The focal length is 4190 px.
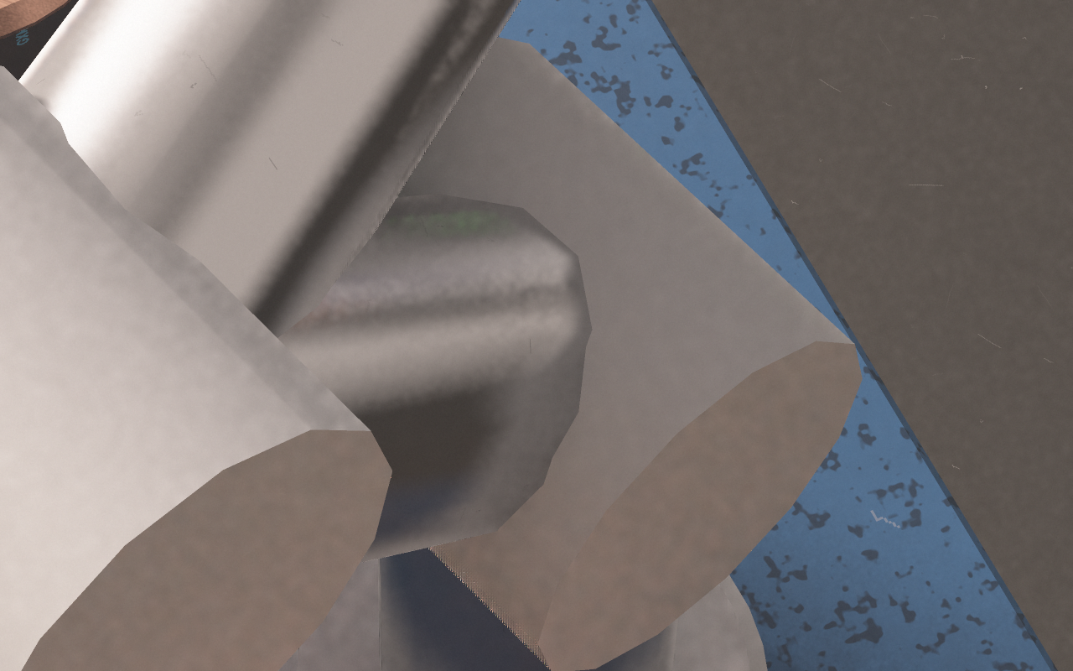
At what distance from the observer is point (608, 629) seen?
2.302 ft

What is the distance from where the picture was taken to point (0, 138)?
0.578m

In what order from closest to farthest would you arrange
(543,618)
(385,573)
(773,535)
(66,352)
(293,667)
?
(66,352) < (543,618) < (385,573) < (293,667) < (773,535)

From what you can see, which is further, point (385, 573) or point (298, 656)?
point (298, 656)

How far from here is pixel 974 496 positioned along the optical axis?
6.251 feet

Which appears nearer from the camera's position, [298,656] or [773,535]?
[298,656]

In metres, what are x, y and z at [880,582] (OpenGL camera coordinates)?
(0.072, -0.051, -0.871)

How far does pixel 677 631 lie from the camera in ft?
2.706

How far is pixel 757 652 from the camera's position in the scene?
825 millimetres

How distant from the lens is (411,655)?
0.768m

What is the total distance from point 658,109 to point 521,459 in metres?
0.282

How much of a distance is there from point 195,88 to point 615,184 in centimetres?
10.8

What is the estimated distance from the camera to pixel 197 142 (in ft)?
1.953

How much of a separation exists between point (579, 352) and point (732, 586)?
177mm

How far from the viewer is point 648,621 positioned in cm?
71.4

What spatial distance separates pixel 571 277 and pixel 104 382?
136 millimetres

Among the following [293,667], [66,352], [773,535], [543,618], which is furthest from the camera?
[773,535]

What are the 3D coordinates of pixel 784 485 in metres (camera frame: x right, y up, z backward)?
(0.042, -0.026, -0.716)

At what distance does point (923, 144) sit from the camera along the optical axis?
200.1 cm

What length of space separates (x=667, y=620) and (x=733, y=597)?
0.362 ft

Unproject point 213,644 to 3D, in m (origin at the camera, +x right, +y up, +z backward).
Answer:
(-0.045, -0.043, -0.584)

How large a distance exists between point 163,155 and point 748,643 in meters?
0.266

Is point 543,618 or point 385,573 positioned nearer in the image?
point 543,618
